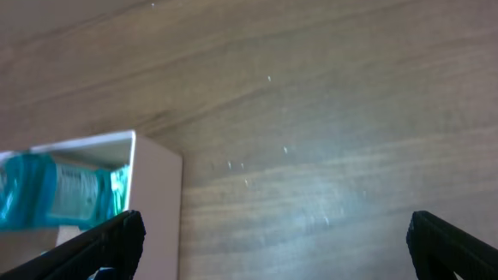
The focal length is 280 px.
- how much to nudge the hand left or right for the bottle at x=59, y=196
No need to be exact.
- left by 9 in
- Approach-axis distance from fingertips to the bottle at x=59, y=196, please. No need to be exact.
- roughly 6 in
